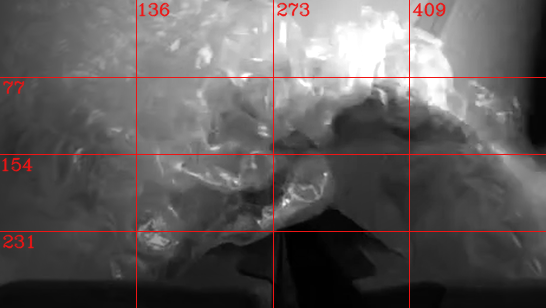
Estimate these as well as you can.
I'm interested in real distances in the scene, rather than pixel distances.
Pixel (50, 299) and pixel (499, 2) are 25.3 cm apart.
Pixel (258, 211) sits 8.4 cm from the camera.
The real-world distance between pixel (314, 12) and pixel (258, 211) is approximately 13.9 cm.
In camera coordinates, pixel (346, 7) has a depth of 19.6 cm.
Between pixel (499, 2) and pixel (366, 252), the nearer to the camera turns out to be pixel (366, 252).
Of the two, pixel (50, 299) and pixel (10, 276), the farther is pixel (10, 276).
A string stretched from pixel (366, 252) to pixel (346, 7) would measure 15.9 cm.
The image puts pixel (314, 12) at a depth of 19.2 cm.
